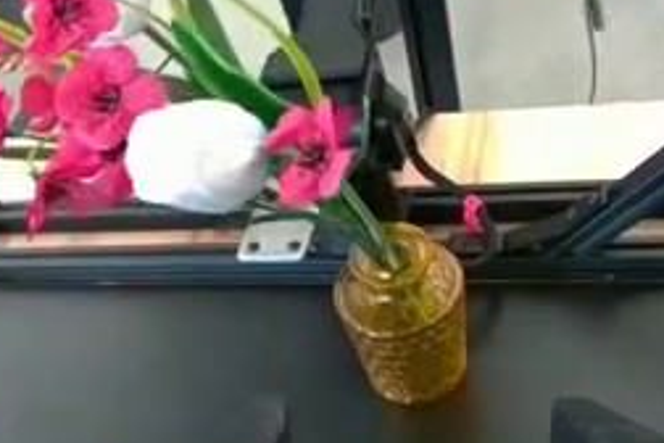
5 cm of clearance, enough for the yellow vase near (401, 317)?
No

Distance of the yellow vase near (401, 317) from the lens (centimeters)?
About 46.2 cm

